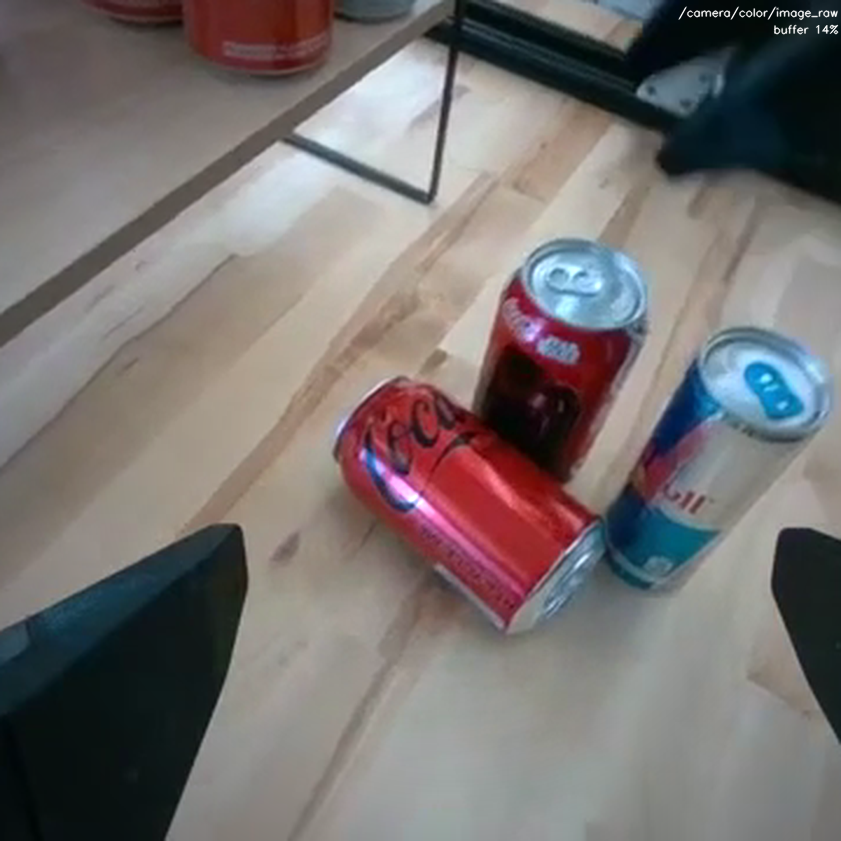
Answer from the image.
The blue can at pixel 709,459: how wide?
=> around 1.9 inches
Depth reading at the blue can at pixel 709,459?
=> around 11.4 inches
